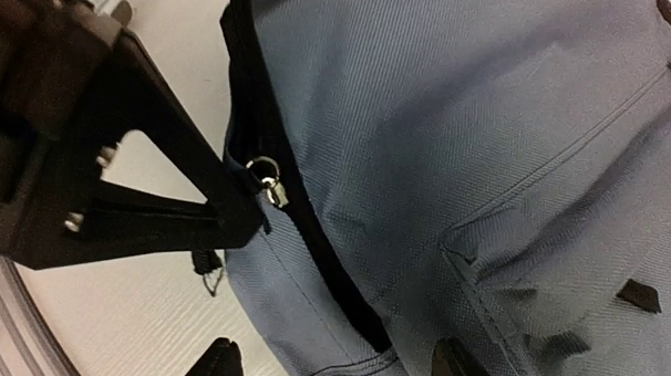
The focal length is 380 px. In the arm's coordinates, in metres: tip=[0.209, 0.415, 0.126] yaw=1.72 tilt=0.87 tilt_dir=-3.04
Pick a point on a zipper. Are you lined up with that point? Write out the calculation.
Zipper: pixel (271, 164)
Where the gripper would land if lowered straight down: (342, 342)
Error right in the image ~ -0.027 m
Error up in the image ~ 0.062 m
Image right, in the arm's axes = (cos(yaw), sin(yaw)) = (cos(1.72), sin(1.72)) = (-0.149, 0.989)
Image up, in the arm's axes = (-sin(yaw), cos(yaw)) = (-0.989, -0.149)
Move = error right * image right + error up * image up = -0.027 * (-0.149, 0.989) + 0.062 * (-0.989, -0.149) = (-0.057, -0.036) m
Target = tip + move = (0.209, 0.415) + (-0.057, -0.036) = (0.152, 0.379) m
Length of the move = sqrt((-0.057)**2 + (-0.036)**2) = 0.067 m
Lined up (within 0.02 m)? 0.067 >= 0.02, so no
